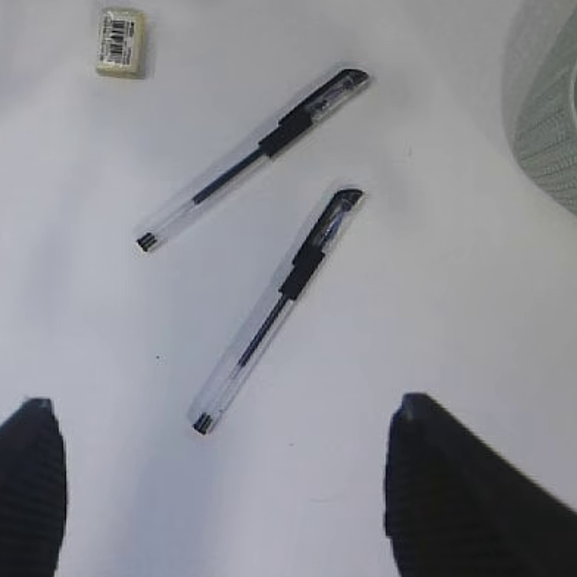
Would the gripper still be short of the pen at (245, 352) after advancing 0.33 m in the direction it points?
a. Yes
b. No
b
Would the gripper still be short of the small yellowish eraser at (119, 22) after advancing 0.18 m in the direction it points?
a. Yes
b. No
a
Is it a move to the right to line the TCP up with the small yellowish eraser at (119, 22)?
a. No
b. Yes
a
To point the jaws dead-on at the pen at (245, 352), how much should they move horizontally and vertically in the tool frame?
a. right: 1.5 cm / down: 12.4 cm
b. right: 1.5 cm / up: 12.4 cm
a
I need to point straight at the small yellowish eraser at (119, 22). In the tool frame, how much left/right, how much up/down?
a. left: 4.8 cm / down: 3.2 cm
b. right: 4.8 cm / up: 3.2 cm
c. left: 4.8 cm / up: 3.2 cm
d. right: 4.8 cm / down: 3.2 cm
c
